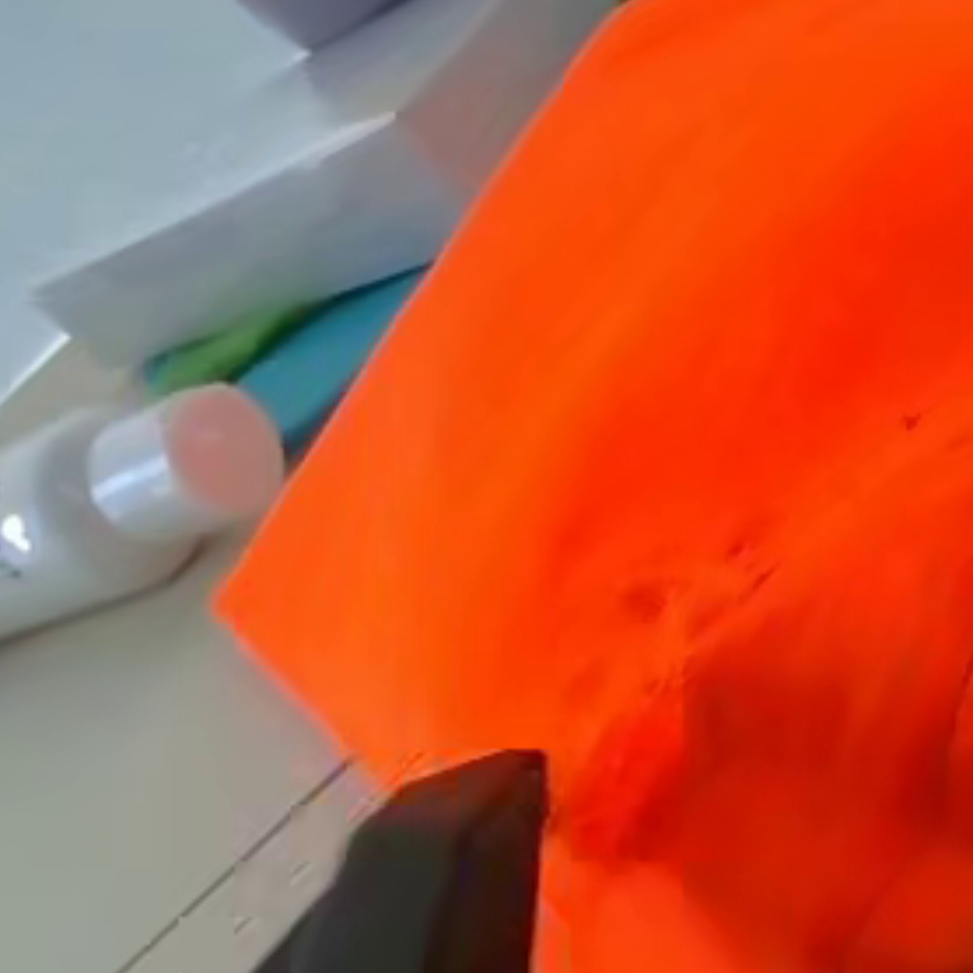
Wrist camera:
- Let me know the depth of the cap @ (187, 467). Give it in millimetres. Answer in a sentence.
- The distance from the camera to the cap @ (187, 467) is 268 millimetres.
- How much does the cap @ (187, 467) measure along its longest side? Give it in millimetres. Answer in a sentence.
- The actual length of the cap @ (187, 467) is close to 39 millimetres.
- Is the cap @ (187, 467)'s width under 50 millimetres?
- yes
